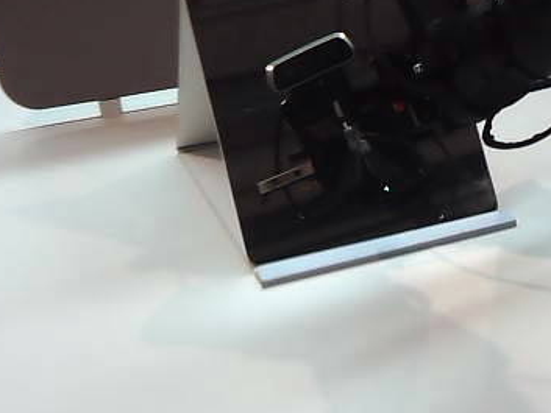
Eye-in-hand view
Measure the straight-line distance from the surface at column 55, row 281 to the surface at column 308, row 38. Answer: 22.7 cm
What's the camera's distance to the surface at column 308, row 38? Answer: 47.9 cm
Work out how far the surface at column 339, row 304 is from the camera's viewpoint. Answer: 41.3 cm
What's the distance from my viewpoint to the surface at column 144, row 63? Answer: 72.6 cm
The surface at column 344, row 343 and the surface at column 55, row 281: which one is nearer to the camera? Answer: the surface at column 344, row 343
So how far away from us is the surface at column 508, row 271 in this picture? Answer: 43.1 cm
